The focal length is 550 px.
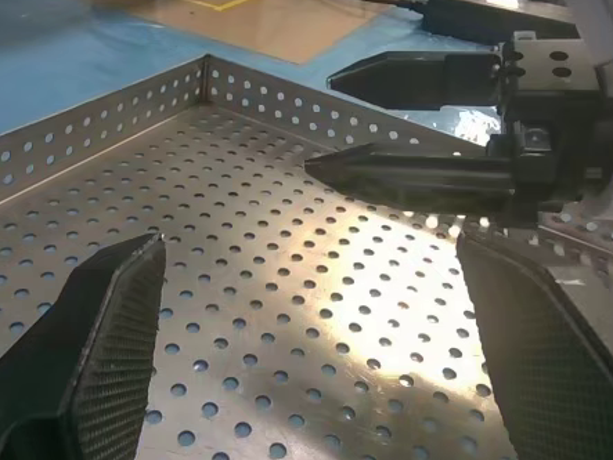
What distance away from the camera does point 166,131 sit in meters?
0.372

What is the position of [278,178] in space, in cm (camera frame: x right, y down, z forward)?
(-1.8, -3.2, 34.7)

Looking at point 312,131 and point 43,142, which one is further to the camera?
point 312,131

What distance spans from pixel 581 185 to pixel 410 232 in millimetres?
128

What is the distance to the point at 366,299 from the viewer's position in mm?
271

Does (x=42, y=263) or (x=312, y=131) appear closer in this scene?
(x=42, y=263)

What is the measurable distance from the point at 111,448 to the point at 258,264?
0.676 ft

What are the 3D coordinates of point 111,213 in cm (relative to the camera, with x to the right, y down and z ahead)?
(-10.5, -0.9, 28.6)

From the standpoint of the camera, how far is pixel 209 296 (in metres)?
0.251

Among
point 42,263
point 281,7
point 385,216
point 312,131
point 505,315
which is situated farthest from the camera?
point 281,7

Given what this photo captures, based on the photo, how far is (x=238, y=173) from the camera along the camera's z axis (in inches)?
13.53

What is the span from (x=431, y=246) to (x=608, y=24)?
163mm

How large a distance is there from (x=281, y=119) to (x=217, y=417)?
0.251 meters

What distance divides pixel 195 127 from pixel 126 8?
0.301m

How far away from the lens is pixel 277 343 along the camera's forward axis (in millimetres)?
237

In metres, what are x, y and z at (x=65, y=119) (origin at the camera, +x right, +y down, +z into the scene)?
(-0.139, -0.064, 0.302)

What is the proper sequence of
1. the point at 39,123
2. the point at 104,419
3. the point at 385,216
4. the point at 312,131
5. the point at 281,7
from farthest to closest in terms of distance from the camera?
the point at 281,7 > the point at 312,131 > the point at 385,216 > the point at 39,123 > the point at 104,419

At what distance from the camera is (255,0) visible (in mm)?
704

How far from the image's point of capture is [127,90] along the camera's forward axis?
0.341m

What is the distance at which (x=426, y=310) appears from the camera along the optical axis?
0.896 ft

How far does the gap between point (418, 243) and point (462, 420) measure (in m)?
0.115

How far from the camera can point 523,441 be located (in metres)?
0.085

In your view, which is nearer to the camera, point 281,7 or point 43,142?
point 43,142
